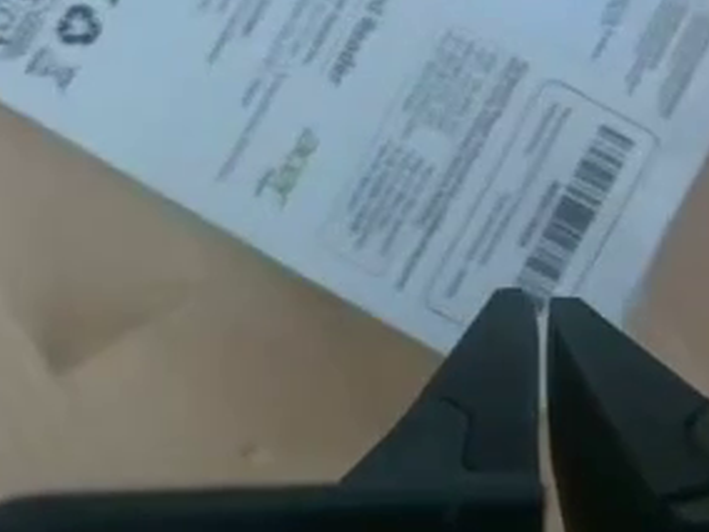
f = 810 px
<question>How far is the surface at [373, 113] located from the surface at [350, 408]? (in inches) Just the number.</question>
<answer>2.0</answer>
<question>Distance from the surface at [310, 443] to the surface at [248, 211]? (in inches) Just the number.</question>
<answer>1.7</answer>
<question>How far off is the surface at [518, 400] from whoever took this picture? (in inches) Just the number.</question>
<answer>2.9</answer>
<question>distance camera the surface at [220, 393]
(in inches) Just the number.</question>
<answer>5.6</answer>
<question>Could you estimate how far the surface at [350, 408] is from the camera? (in inches) Just the number.</question>
<answer>5.5</answer>
<question>How far would I have to move to get from the surface at [133, 358] to the surface at [518, 400] in a straight line? (in inches) Just the number.</question>
<answer>3.5</answer>
<question>The surface at [248, 211] is how far from the camera? (in inches) Just the number.</question>
<answer>4.9</answer>
<question>Estimate how far from the lens the surface at [373, 113] is. (in inches) Just the number.</question>
<answer>4.8</answer>
